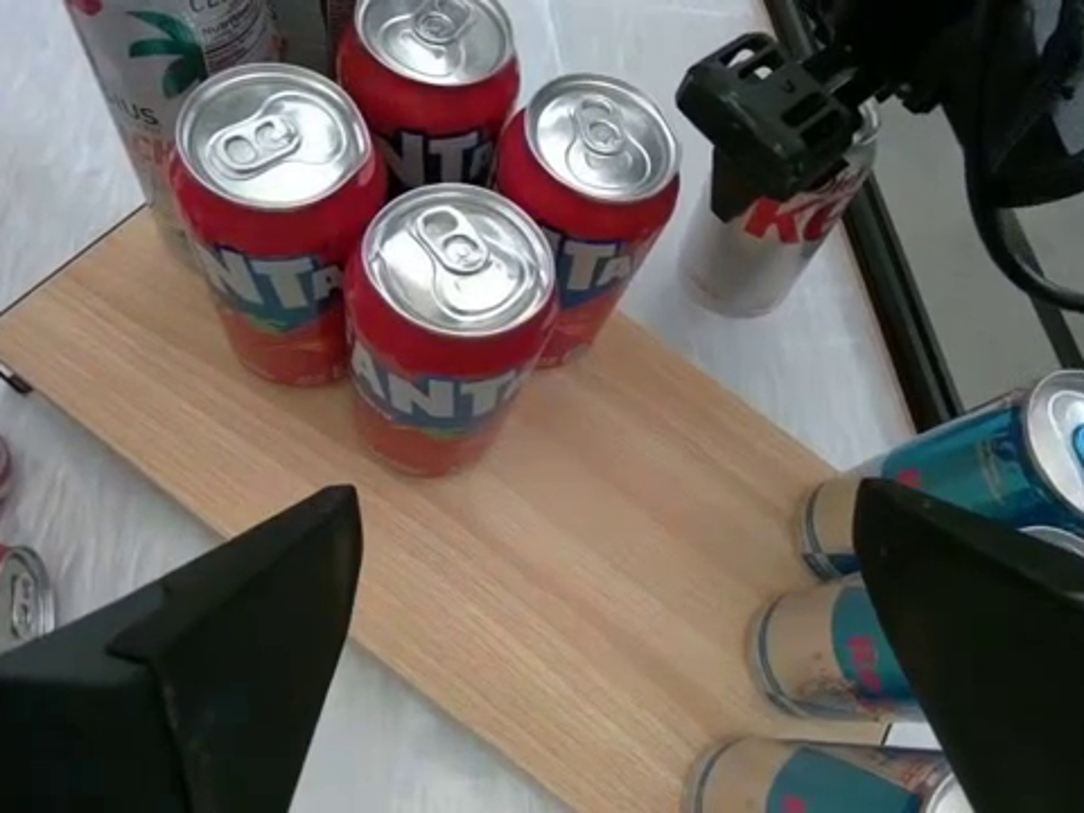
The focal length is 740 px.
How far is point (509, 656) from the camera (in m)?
0.297
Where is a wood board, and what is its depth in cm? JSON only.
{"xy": [574, 567], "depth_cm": 31.5}
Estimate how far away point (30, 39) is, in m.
0.406
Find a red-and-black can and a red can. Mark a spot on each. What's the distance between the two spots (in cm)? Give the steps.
Red-and-black can: pixel (425, 53), depth: about 24.5 cm
Red can: pixel (590, 159), depth: about 24.3 cm
Offset in the image plane: about 6.6 cm
Depth offset = 24.5 - 24.3 = 0.2 cm
Distance = sqrt(offset in the image plane^2 + depth offset^2) = sqrt(6.6^2 + 0.2^2) = 6.6 cm
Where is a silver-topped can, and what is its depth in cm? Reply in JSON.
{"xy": [1051, 461], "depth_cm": 22.2}
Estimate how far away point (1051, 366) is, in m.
1.602
